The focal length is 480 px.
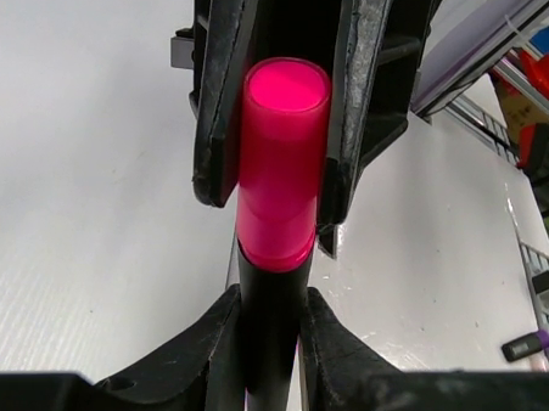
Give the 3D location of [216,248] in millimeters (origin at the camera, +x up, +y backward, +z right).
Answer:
(-37, -405, -49)

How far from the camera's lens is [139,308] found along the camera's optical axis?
33.6 centimetres

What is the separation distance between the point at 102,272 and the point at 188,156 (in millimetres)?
149

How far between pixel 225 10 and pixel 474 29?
2.225ft

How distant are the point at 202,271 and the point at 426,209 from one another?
0.382 m

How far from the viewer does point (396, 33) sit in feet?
0.452

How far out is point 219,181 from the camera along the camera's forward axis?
82 mm

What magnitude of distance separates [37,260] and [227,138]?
0.919 ft

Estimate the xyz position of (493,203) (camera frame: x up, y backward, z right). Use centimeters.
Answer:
(0.3, -78.9, 36.9)

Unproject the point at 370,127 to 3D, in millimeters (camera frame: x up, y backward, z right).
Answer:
(21, -129, 26)

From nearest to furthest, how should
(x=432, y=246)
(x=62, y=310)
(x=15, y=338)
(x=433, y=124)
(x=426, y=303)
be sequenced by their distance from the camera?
(x=15, y=338), (x=62, y=310), (x=426, y=303), (x=432, y=246), (x=433, y=124)

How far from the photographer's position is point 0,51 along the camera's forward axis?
39.0 centimetres

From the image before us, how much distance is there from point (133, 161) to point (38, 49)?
0.405 feet

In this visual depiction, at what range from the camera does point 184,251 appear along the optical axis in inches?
15.16

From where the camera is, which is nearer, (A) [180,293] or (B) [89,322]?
(B) [89,322]

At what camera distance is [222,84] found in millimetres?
83

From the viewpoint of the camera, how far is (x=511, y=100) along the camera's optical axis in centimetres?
118.1

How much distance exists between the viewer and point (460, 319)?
0.558 meters

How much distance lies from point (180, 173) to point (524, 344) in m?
0.458

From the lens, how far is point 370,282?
19.64 inches

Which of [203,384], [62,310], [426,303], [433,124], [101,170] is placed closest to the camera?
[203,384]

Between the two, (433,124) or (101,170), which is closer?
(101,170)

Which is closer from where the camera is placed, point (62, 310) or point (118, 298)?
point (62, 310)
